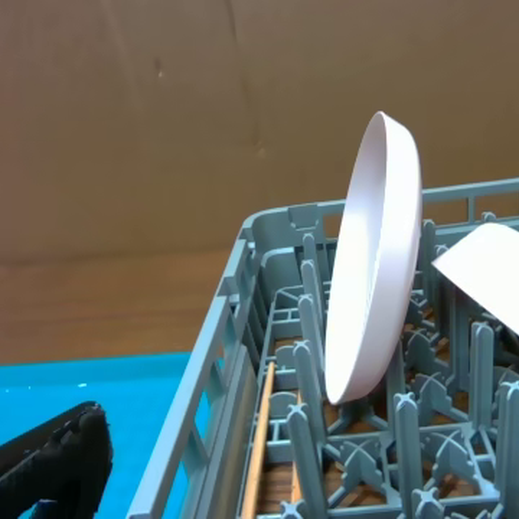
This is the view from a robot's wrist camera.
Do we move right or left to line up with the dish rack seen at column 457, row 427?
right
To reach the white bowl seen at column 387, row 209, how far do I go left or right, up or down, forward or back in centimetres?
right by 2.6; up by 0.0; forward by 13.8
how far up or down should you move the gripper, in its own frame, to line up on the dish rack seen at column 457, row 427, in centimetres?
down by 15.5
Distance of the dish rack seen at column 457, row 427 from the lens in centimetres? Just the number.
30.3
